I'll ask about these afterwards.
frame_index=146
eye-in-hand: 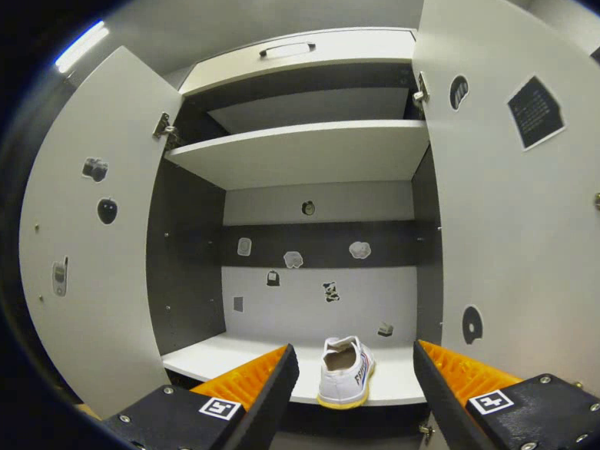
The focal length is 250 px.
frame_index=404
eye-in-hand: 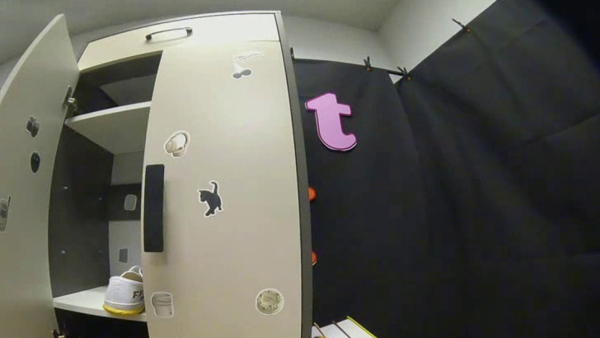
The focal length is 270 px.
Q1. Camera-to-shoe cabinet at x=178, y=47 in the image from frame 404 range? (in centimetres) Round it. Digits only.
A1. 48

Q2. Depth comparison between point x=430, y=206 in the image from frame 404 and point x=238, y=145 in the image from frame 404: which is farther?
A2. point x=430, y=206 in the image from frame 404

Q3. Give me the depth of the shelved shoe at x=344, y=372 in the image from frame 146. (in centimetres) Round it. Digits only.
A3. 24

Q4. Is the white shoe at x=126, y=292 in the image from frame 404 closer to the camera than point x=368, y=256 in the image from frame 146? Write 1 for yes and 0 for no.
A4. 1

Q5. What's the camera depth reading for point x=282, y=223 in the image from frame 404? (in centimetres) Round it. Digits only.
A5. 38

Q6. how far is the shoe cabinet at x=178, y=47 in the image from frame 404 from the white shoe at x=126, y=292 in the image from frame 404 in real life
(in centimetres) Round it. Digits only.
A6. 57

